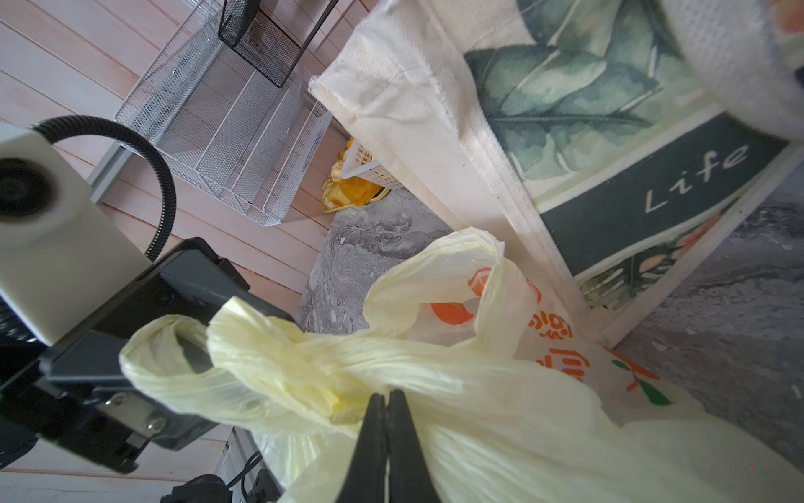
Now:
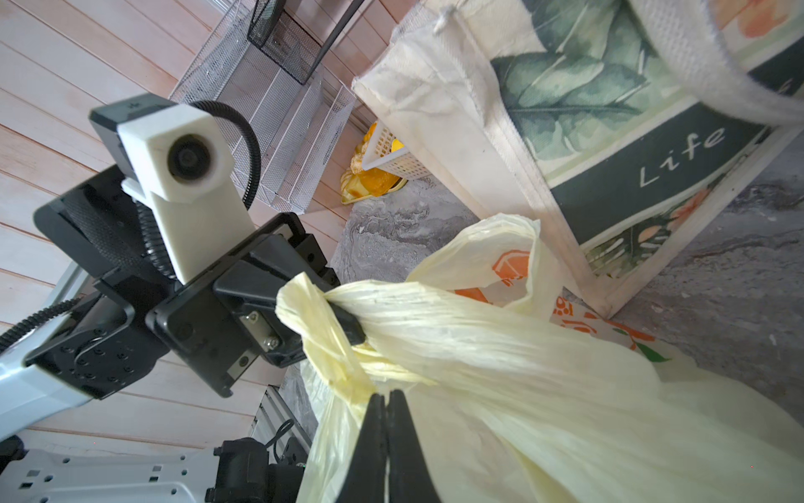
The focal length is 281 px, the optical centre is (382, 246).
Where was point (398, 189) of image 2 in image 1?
[380, 198]
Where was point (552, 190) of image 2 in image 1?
[542, 215]
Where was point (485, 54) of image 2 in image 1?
[457, 45]
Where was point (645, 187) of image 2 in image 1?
[651, 213]
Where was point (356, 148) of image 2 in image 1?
[339, 155]
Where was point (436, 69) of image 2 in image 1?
[402, 68]
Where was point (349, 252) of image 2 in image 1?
[329, 264]
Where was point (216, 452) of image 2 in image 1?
[164, 500]
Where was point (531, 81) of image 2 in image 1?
[516, 83]
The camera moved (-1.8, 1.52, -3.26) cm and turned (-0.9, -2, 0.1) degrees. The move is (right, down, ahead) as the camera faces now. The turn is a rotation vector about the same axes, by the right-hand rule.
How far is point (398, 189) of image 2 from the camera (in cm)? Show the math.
Match in image 1: (380, 198)
Lens distortion: small
Corrected for the turn = (380, 198) rotated by (0.9, 2, -0.1) degrees = (390, 193)
Shift in x = 390 - 398 = -8 px, too small to triangulate
Depth by eye ≈ 62.4 cm
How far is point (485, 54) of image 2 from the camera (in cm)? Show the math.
Match in image 1: (457, 45)
Lens distortion: small, but non-square pixels can throw off triangulation
Depth by eye ≈ 12.9 cm
